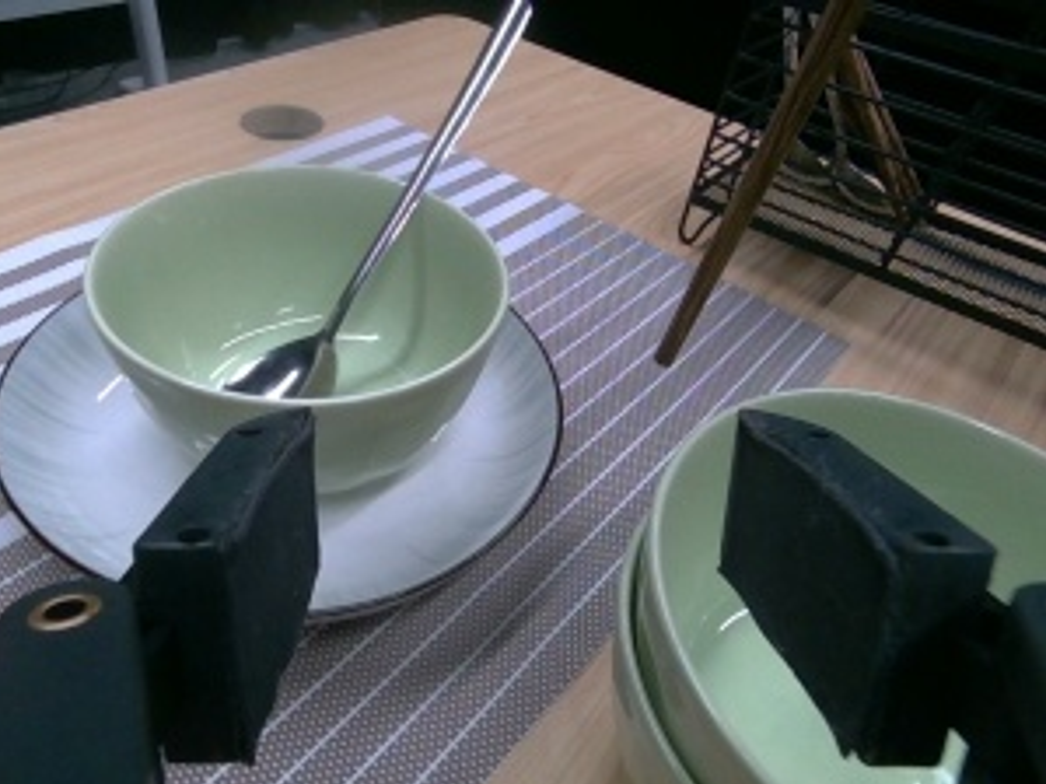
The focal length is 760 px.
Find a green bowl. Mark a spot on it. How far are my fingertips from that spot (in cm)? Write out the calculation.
Where the fingertips would meet: at (514, 472), depth ≈ 11.4 cm
Green bowl: at (222, 264), depth ≈ 26.2 cm
Ahead = object depth - fingertip depth = 26.2 - 11.4 = 14.8 cm
Right of the fingertips ≈ -8.8 cm
Down from the fingertips ≈ -6.2 cm
Total distance = √(ahead² + right² + down²) = √(14.8² + (-8.8)² + (-6.2)²) = 18.3 cm
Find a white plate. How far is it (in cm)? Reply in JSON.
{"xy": [89, 463], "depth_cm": 24.4}
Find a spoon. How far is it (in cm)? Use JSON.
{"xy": [295, 365], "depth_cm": 25.0}
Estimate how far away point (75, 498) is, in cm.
22.9
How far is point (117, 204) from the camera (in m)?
0.37
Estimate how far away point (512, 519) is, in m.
0.22
